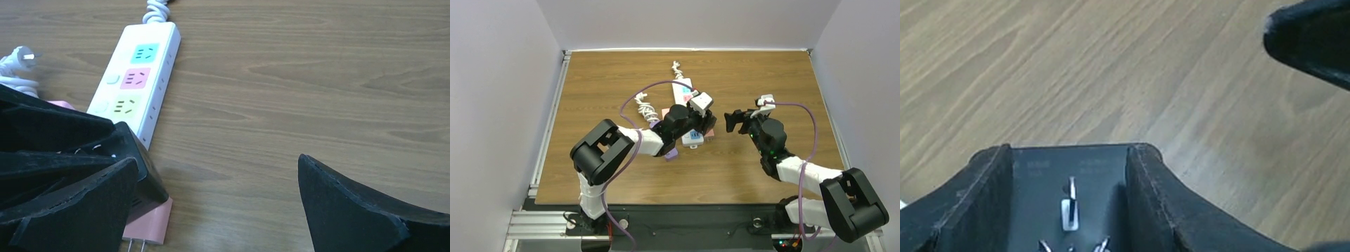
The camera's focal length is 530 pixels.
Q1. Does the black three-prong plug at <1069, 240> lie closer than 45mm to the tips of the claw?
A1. Yes

